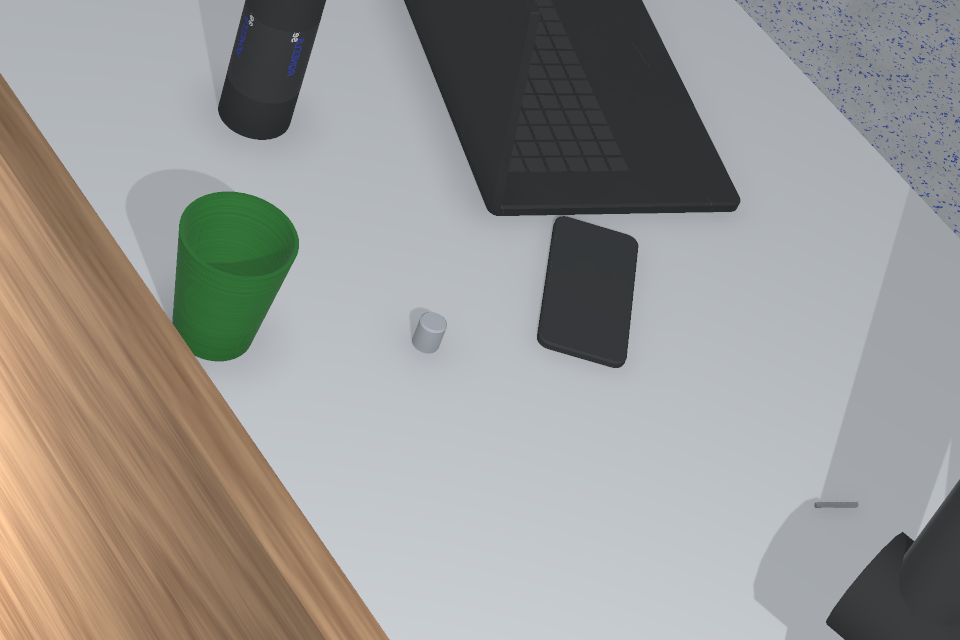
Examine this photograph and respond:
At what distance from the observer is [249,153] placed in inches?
68.60

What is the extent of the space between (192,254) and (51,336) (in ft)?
2.244

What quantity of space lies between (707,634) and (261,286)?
39.8cm

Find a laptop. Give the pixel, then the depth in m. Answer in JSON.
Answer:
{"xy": [576, 108], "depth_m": 1.874}

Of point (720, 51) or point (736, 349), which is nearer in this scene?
point (736, 349)

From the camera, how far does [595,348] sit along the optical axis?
1.690m

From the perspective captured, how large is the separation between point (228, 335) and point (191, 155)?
0.724 feet

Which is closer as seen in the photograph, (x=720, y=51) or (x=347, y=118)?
(x=347, y=118)

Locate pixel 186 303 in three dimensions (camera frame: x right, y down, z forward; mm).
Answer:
(-208, -12, 1547)

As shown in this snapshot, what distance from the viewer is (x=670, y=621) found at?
1.539 m

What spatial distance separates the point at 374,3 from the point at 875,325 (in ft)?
1.697

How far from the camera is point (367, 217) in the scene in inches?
68.13

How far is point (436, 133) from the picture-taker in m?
1.821

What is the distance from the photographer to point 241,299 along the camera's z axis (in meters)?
1.525

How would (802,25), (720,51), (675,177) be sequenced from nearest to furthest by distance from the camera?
(675,177) → (720,51) → (802,25)

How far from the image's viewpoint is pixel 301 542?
0.737 m

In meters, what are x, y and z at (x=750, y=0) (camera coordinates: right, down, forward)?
(0.405, -0.478, 3.266)

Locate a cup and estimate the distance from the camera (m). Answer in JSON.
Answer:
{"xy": [234, 247], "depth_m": 1.589}

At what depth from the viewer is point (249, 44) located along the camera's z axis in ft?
5.559
